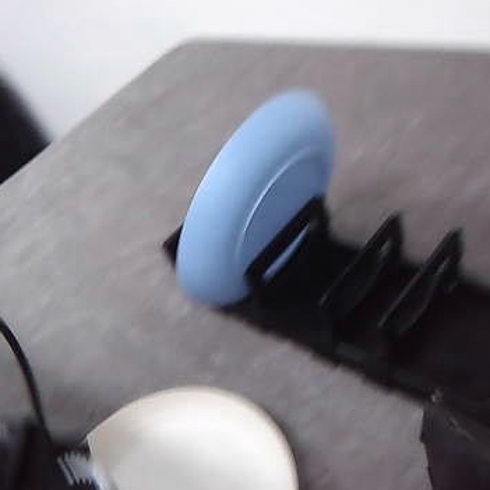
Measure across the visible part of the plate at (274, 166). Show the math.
Real size ≈ 18.3 cm
Opposite edges: (184, 288), (323, 104)
Size in pixels = √((323 - 184)² + (288 - 104)²) = 231 px
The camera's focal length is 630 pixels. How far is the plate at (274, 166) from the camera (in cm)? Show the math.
Depth = focal length · real size / size in pixels = 630 · 18.3 / 231 = 49.9 cm
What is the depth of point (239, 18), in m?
1.008
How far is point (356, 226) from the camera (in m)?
0.621
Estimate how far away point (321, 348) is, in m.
0.511
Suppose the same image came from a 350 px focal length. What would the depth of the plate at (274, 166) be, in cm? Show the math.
Depth = focal length · real size / size in pixels = 350 · 18.3 / 231 = 27.7 cm
